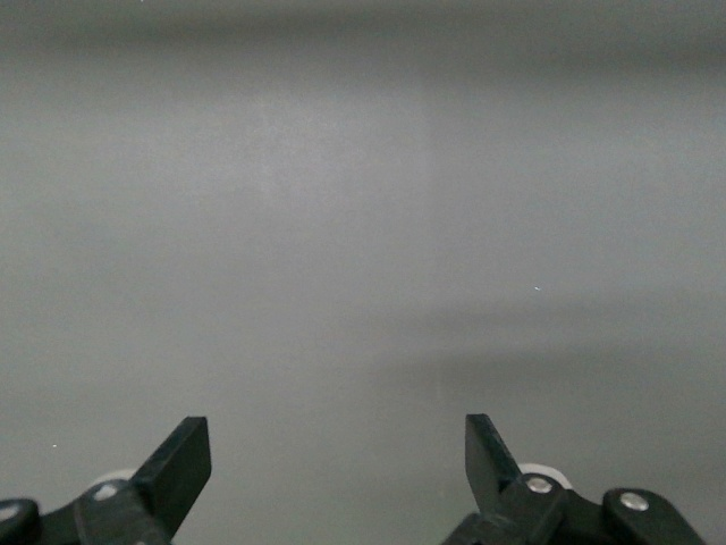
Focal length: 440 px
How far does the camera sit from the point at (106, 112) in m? Roughly 0.567 metres.
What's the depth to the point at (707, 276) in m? Maybe 0.580 metres.
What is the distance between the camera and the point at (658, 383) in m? Close to 0.603 metres.
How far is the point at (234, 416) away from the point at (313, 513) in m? The distance is about 0.189 metres.
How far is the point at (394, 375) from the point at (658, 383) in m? roughly 0.366 metres
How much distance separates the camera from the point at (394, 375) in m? The camera is 0.611 metres from the point at (394, 375).
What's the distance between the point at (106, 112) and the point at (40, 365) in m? Approximately 0.366 metres.
